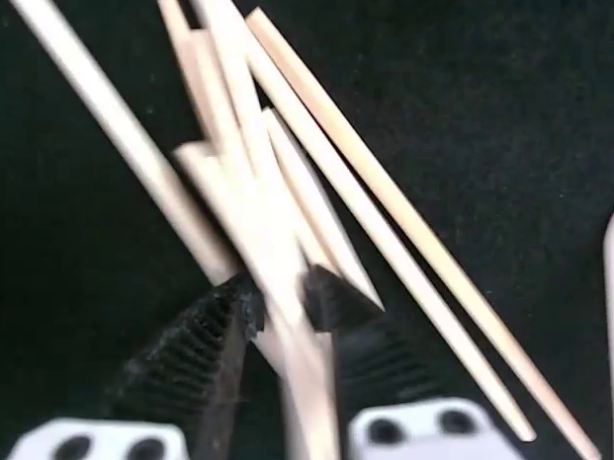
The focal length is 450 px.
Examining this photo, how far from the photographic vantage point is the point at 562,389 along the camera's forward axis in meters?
0.162

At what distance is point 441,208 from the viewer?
0.129 metres

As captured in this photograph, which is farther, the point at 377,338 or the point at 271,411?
the point at 271,411

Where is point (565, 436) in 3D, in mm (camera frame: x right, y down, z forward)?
(95, 77, 169)

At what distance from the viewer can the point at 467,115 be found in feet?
0.393

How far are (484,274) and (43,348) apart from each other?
0.436 ft

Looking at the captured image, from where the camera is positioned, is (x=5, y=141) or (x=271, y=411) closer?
(x=5, y=141)

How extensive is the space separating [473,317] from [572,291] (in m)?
0.034

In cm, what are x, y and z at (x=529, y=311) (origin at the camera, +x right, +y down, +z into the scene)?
(7.2, 2.6, 14.8)

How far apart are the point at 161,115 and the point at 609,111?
121 millimetres

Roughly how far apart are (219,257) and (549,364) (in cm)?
11.9

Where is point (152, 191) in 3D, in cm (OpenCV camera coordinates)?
(-4.1, -1.0, 11.8)

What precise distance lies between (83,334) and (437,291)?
10.6cm

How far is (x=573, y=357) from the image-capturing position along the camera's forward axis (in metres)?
0.157

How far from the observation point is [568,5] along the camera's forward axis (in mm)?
114

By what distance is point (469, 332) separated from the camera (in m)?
0.148

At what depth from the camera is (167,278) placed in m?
0.126

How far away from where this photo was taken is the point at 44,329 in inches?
5.02

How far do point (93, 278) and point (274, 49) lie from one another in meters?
0.078

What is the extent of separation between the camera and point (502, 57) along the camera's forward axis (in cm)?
11.6

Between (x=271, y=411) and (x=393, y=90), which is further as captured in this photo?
(x=271, y=411)
